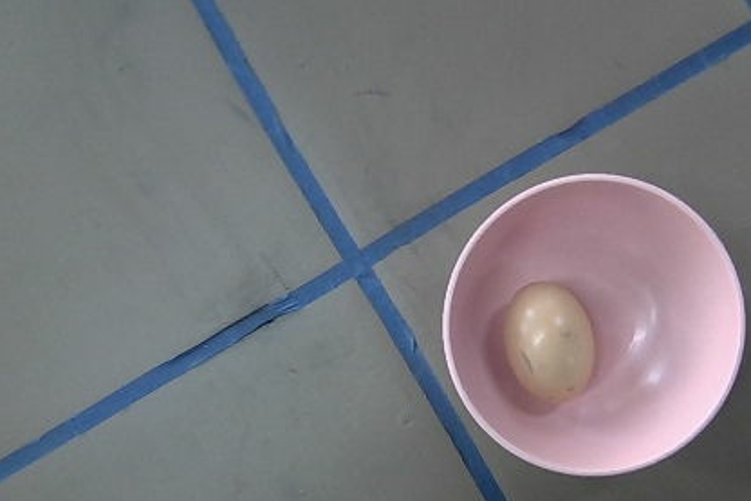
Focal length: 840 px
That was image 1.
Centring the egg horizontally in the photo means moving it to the left.
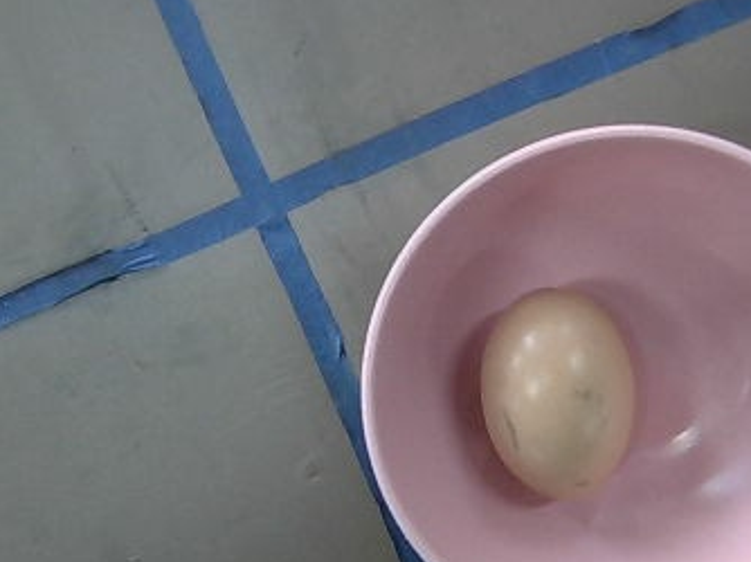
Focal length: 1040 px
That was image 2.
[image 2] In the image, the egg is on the right.
